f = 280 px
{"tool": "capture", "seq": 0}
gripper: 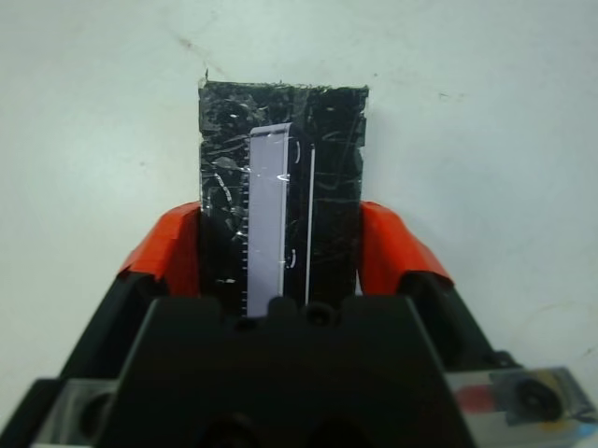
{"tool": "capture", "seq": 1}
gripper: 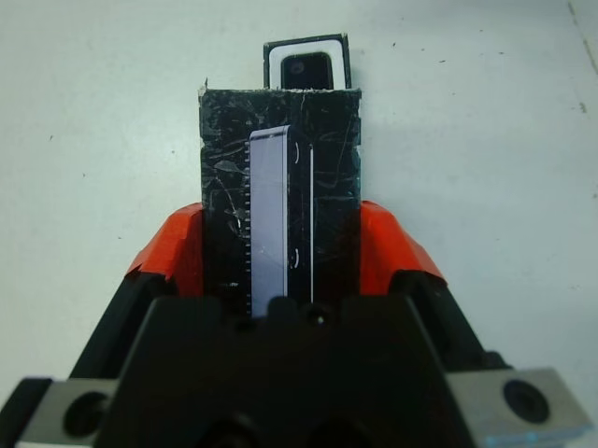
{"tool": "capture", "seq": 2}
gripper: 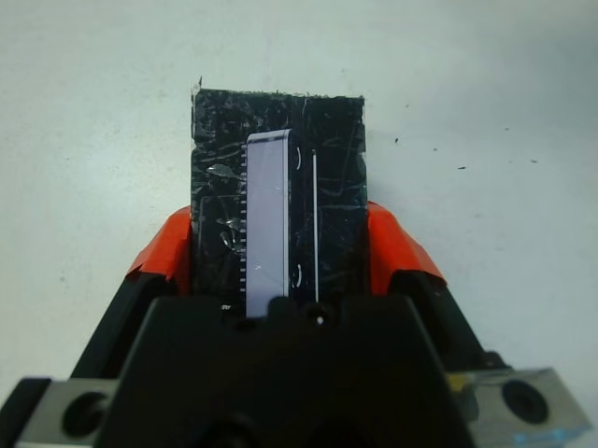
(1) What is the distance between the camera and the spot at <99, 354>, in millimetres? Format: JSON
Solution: {"result_mm": 60}
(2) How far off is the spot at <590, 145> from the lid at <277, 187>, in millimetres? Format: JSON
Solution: {"result_mm": 184}
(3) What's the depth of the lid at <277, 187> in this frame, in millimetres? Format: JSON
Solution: {"result_mm": 101}
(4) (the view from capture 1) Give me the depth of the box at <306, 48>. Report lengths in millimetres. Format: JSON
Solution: {"result_mm": 172}
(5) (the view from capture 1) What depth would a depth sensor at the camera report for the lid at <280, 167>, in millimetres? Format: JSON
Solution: {"result_mm": 105}
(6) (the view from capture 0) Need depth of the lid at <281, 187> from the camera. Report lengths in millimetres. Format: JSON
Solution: {"result_mm": 101}
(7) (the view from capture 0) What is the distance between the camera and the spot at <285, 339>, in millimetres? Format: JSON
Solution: {"result_mm": 52}
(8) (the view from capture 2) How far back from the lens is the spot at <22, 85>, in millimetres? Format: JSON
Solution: {"result_mm": 157}
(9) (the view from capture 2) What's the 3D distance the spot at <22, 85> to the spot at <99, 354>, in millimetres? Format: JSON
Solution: {"result_mm": 184}
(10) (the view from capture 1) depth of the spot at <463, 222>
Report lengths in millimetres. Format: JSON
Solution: {"result_mm": 174}
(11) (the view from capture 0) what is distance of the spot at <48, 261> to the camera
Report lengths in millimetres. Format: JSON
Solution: {"result_mm": 136}
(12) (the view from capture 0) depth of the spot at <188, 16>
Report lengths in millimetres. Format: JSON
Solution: {"result_mm": 123}
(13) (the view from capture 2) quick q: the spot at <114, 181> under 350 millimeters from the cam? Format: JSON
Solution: {"result": true}
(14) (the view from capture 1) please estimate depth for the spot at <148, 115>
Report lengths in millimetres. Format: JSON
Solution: {"result_mm": 213}
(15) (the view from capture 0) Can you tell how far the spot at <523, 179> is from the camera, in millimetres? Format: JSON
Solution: {"result_mm": 138}
